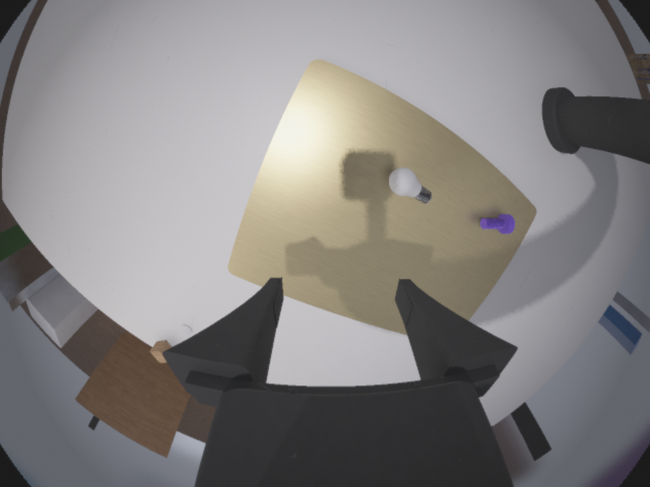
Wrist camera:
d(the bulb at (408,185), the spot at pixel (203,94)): 206 millimeters.
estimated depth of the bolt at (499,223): 210 millimeters.
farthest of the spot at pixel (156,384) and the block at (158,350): The spot at pixel (156,384).
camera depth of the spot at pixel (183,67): 159 millimeters.
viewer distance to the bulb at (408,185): 186 millimeters.
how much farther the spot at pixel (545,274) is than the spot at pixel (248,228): 39 millimeters.
